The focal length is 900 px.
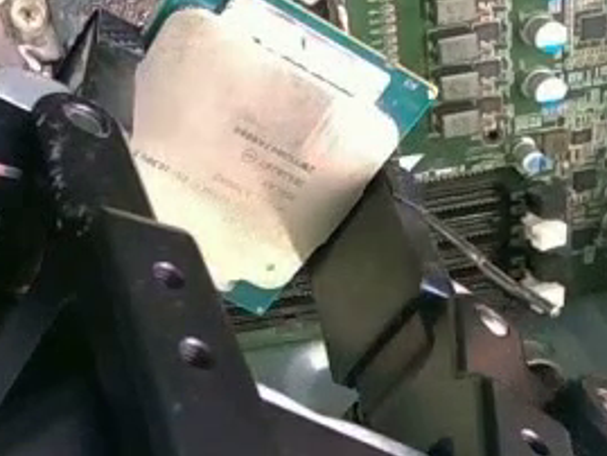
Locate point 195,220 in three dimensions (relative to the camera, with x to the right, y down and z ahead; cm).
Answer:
(-1.9, -0.1, 15.2)

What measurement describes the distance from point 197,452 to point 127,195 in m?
0.041

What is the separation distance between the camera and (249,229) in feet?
0.507

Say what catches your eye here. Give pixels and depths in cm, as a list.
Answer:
- cpu (265,147): 14.6 cm

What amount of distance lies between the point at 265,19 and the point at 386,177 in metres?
0.034

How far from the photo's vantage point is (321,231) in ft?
0.513

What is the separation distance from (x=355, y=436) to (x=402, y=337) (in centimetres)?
3.9

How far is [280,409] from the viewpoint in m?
0.093

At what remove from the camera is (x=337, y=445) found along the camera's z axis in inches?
3.68

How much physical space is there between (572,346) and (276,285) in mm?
134

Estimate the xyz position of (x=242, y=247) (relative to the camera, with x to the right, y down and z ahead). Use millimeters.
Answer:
(-11, 3, 157)

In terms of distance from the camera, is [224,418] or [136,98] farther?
[136,98]

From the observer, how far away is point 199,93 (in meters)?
0.140

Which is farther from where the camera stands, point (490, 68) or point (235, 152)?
point (490, 68)

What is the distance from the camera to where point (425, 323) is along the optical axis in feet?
0.431

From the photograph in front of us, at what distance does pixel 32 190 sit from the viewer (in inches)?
4.13

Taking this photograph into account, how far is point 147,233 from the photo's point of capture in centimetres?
9.3

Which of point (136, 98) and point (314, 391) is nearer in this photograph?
point (136, 98)
